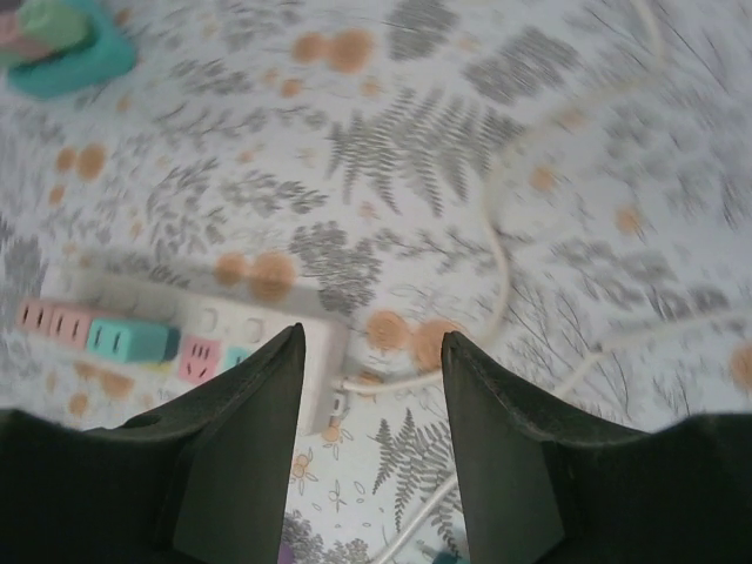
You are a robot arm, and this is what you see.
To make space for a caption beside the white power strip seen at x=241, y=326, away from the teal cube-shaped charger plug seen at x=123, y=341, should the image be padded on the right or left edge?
right
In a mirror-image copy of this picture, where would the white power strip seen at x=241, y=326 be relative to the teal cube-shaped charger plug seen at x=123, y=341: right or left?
left
